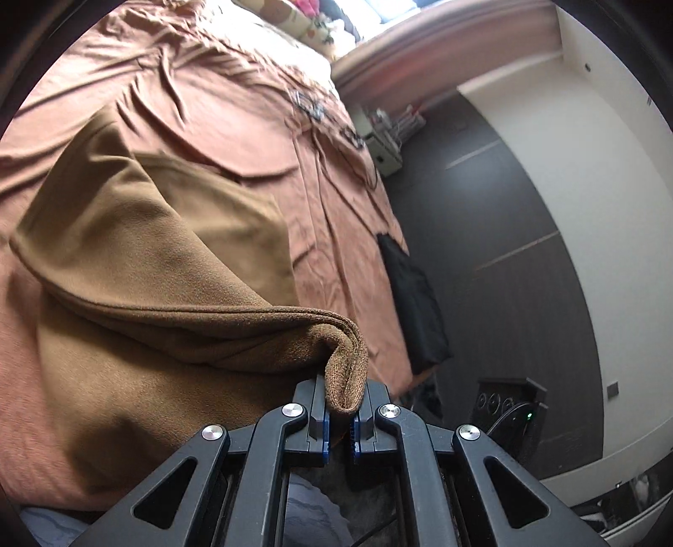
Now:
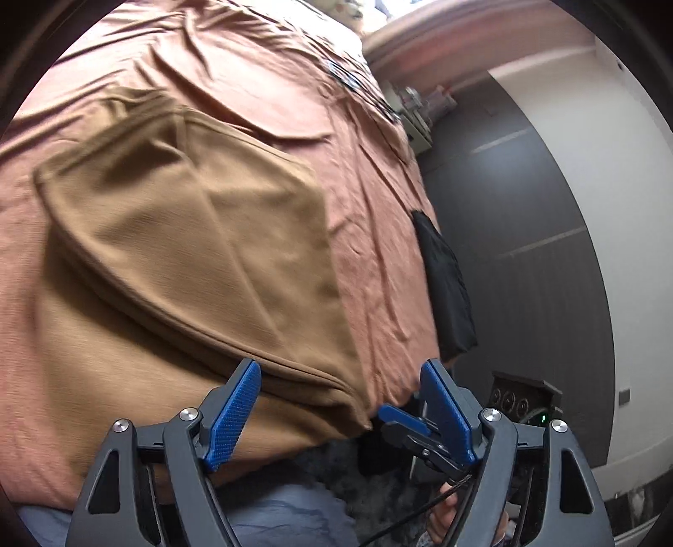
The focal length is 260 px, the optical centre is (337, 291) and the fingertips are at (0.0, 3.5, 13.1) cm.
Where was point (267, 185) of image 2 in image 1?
[235, 222]
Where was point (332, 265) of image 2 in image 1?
[296, 291]
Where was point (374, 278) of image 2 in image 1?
[338, 300]
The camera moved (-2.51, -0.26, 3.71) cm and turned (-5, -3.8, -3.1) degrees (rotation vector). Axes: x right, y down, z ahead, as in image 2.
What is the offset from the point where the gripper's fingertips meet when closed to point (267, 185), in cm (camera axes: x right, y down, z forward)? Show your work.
In image 1: (235, 222)
Lens distortion: too large to triangulate
Depth ≈ 25.2 cm
Right of the camera ≈ -7.4 cm
Down from the camera ≈ -11.2 cm
From the fingertips = (right, down, depth) − fingertips = (-7.4, -11.2, 25.2) − (0.0, 3.5, 13.1) = (-7.4, -14.7, 12.1) cm
Would the fingertips close on that exact spot? no
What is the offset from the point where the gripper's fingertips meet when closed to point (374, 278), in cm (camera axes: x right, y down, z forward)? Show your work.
In image 1: (338, 300)
Lens distortion: small
With the camera's turn undone = (338, 300) rotated by (5, 3.8, 3.1) degrees = (355, 278)
Disparity in x = 355 − 374 = -19 px
Pixels from centre = 355 − 337 = 18 px
Depth = (focal length × move right − pixels from centre × move ahead) / disparity = (260 × (-2.51) − 18 × 3.71) / (-19) = (-652.6 − 66.78) / (-19) = -719.38 / (-19) = 37.9 cm
Right of the camera = (x − centre x) × depth / focal length = (374 − 337) × 37.9 / 260 = 5.4 cm
Down from the camera = (y − centre y) × depth / focal length = (278 − 291) × 37.9 / 260 = -1.9 cm
From the fingertips = (right, down, depth) − fingertips = (5.4, -1.9, 37.9) − (0.0, 3.5, 13.1) = (5.4, -5.4, 24.8) cm
Would the fingertips close on that exact spot? no
